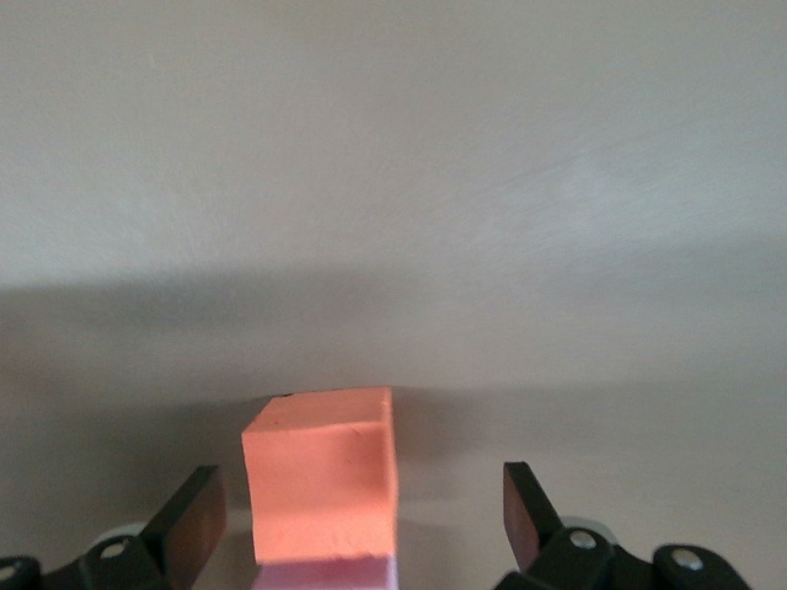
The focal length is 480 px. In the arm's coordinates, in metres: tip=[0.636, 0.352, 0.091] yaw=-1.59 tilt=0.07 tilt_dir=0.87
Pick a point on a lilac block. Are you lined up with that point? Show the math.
Lilac block: pixel (370, 572)
Where the gripper would land: (374, 433)
Offset right in the picture ≈ -0.005 m
Offset up in the picture ≈ -0.069 m
Picture right, in the arm's axes = (cos(yaw), sin(yaw)) = (cos(-1.59), sin(-1.59)) = (-0.019, -1.000)
Picture up, in the arm's axes = (-sin(yaw), cos(yaw)) = (1.000, -0.019)
Move = offset right × picture right + offset up × picture up = -0.005 × (-0.019, -1.000) + (-0.069) × (1.000, -0.019) = (-0.069, 0.006) m
New position = tip + move = (0.636, 0.352) + (-0.069, 0.006) = (0.567, 0.358) m
Distance to move = √((-0.069)² + 0.006²) = 0.069 m
Lined up (within 0.02 m)? 0.069 ≥ 0.02, so no
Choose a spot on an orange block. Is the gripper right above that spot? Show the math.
Orange block: pixel (317, 448)
Where the gripper would land: (374, 433)
Offset right in the picture ≈ -0.024 m
Offset up in the picture ≈ -0.005 m
Picture right, in the arm's axes = (cos(yaw), sin(yaw)) = (cos(-1.59), sin(-1.59)) = (-0.019, -1.000)
Picture up, in the arm's axes = (-sin(yaw), cos(yaw)) = (1.000, -0.019)
Move = offset right × picture right + offset up × picture up = -0.024 × (-0.019, -1.000) + (-0.005) × (1.000, -0.019) = (-0.005, 0.024) m
New position = tip + move = (0.636, 0.352) + (-0.005, 0.024) = (0.631, 0.376) m
Distance to move = √((-0.005)² + 0.024²) = 0.025 m
Lined up (within 0.02 m)? 0.025 ≥ 0.02, so no
